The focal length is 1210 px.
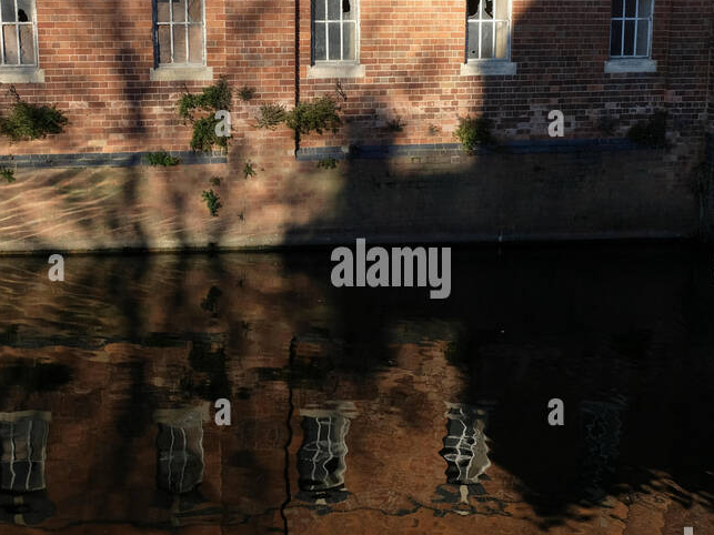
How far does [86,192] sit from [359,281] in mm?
4111

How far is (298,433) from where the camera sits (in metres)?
10.4

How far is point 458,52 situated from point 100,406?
9121 mm

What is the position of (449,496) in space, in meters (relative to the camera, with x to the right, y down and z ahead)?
(0.70, 1.74, 9.08)

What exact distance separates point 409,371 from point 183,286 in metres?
4.36

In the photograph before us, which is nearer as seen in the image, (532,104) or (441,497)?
(441,497)

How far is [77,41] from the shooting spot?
16.9 metres

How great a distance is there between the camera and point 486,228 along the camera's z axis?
1809 centimetres

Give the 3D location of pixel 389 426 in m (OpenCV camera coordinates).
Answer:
(0.29, 1.41, 10.61)

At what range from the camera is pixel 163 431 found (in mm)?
10358

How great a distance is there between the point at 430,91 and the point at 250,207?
315 centimetres

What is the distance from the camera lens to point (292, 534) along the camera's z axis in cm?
839

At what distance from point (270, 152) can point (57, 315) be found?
4720mm

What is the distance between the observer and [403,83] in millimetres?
17781

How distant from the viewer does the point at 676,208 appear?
60.8 feet

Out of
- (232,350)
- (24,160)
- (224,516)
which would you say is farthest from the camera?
(24,160)

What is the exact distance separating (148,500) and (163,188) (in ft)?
29.3

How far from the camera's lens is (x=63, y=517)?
857 cm

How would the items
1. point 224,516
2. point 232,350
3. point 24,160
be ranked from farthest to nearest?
point 24,160
point 232,350
point 224,516

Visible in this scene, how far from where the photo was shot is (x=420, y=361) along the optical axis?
41.2 ft

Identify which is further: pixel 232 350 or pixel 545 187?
pixel 545 187

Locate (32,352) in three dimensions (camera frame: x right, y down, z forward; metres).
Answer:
(-3.35, 0.88, 12.54)

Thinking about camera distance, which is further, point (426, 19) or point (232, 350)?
point (426, 19)
